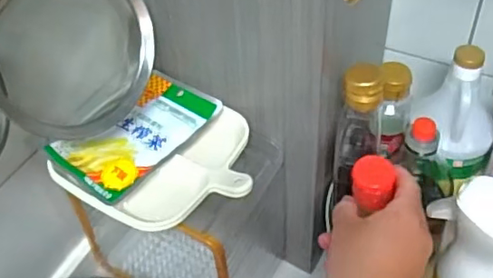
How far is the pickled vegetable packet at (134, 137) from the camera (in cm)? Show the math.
Edge pixels: (90, 194), (205, 94)
True size ≈ 15.1 cm
Size in pixels = √((205 − 90)² + (194 − 94)²) = 152 px
Focal length ≈ 550 px
Distance = focal length × true size ÷ size in pixels = 550 × 15.1 ÷ 152 = 54.6 cm
